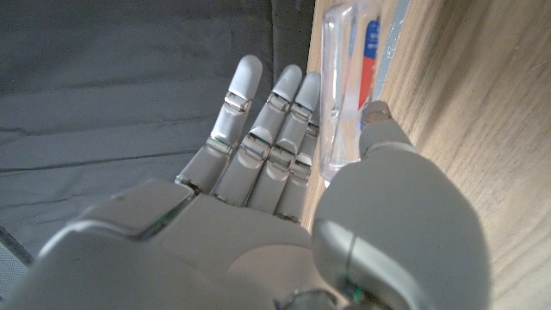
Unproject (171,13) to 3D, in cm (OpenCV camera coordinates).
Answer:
(-21.4, -27.4, 38.2)

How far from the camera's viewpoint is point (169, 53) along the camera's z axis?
16.32 inches

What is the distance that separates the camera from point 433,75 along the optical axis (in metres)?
0.18

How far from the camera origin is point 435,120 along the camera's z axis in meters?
0.18

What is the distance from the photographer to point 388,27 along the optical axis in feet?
0.74

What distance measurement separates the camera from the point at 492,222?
0.484 ft

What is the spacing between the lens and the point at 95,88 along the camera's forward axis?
41.8 centimetres

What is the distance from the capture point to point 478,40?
0.483 feet

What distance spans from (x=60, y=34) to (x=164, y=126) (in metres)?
0.23

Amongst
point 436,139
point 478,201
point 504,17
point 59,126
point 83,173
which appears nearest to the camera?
point 504,17

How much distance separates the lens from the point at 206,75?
449mm

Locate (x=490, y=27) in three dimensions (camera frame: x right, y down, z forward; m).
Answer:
(0.154, -0.091, 0.140)

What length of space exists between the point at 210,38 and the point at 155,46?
0.376 feet

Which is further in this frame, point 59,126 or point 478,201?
point 59,126

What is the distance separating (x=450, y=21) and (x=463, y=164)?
11.3cm

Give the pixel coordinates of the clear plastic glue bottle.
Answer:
[349, 102]

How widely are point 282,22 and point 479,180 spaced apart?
436 millimetres

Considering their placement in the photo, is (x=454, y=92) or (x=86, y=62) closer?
(x=454, y=92)
